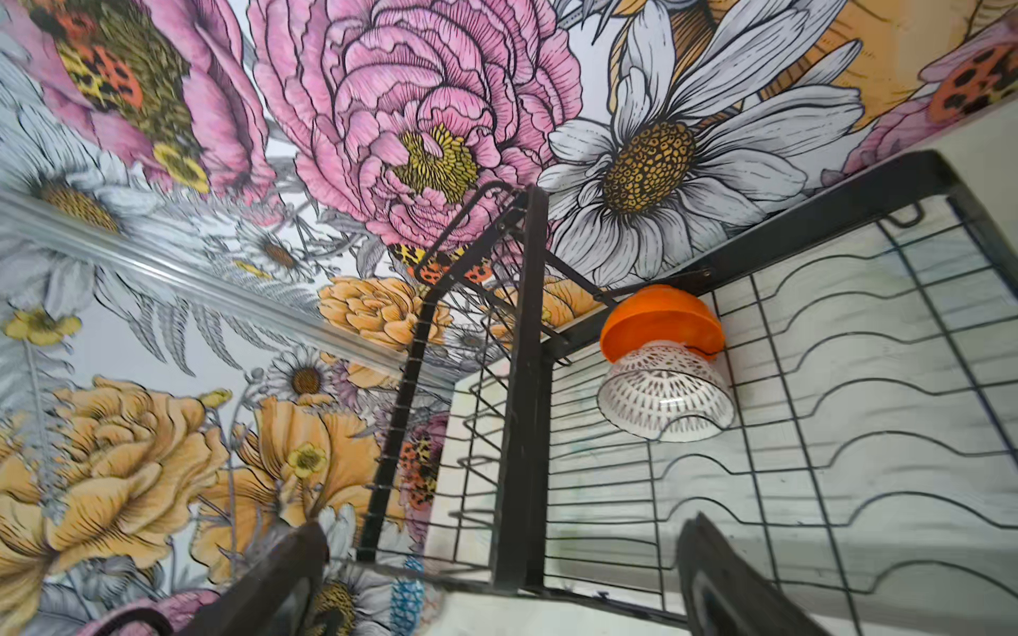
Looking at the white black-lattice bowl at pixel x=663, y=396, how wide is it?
Around 11.6 centimetres
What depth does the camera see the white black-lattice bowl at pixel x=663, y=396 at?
Around 37.1 centimetres
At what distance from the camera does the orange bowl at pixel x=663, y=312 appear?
Around 34.2 centimetres
